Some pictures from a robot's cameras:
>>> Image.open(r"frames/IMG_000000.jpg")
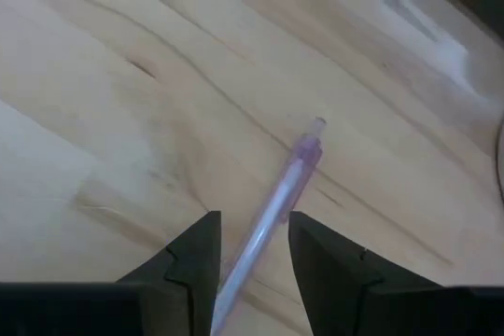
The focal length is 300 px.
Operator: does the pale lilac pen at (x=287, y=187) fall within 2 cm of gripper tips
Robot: No.
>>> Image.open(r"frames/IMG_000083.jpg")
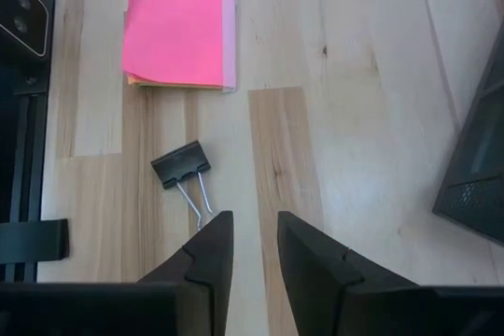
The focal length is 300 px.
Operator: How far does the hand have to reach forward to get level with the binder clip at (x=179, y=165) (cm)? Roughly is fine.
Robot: 8 cm.
